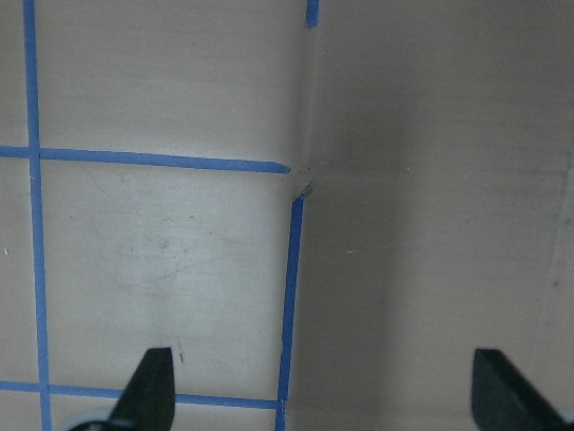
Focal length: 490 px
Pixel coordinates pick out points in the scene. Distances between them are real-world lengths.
Measure the spot at (376, 319) to the spot at (159, 172), straight line. No need to be exact.
Answer:
24 cm
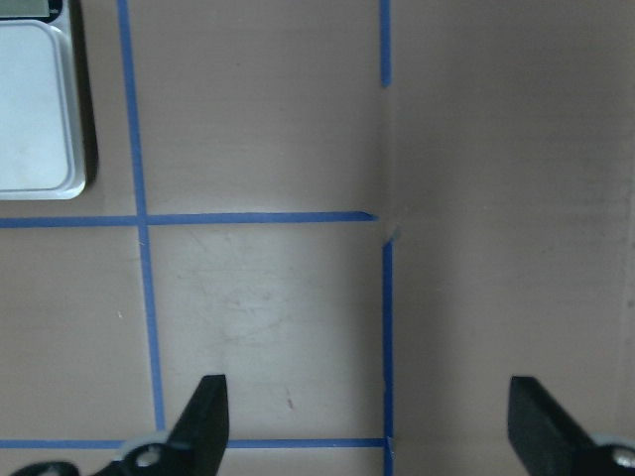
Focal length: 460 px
Measure the spot at (173, 353) to the spot at (514, 344), straight line. No need to be exact.
Answer:
34 cm
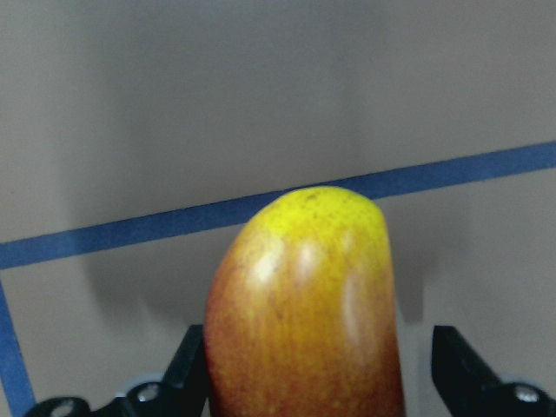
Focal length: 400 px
Measure the spot at (352, 43) to the spot at (332, 337), straight line. No need to be exact.
Answer:
10 cm
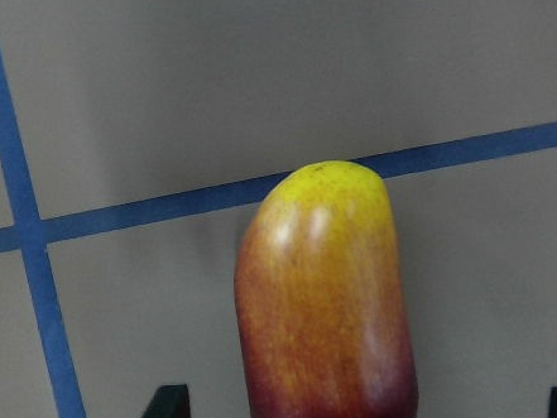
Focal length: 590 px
Measure the spot at (342, 267) to the spot at (205, 161), straight line. No need to be exact.
Answer:
8 cm
